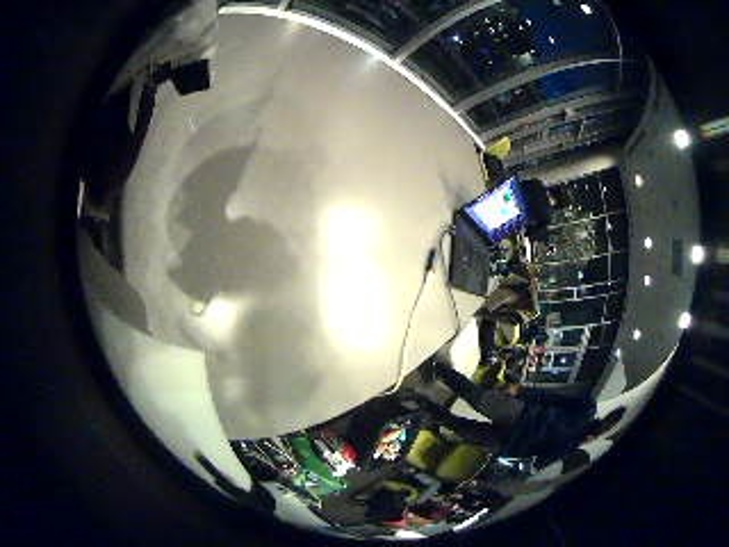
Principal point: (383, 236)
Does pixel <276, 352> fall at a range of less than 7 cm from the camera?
No.

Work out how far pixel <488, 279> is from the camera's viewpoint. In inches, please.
It's about 27.4 in away.

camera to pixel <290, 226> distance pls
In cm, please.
It's about 22.3 cm away.

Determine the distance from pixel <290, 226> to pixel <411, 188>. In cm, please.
Best guess: 30.1 cm.

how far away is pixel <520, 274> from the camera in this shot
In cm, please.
It's about 134.8 cm away.

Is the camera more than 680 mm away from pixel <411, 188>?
No.

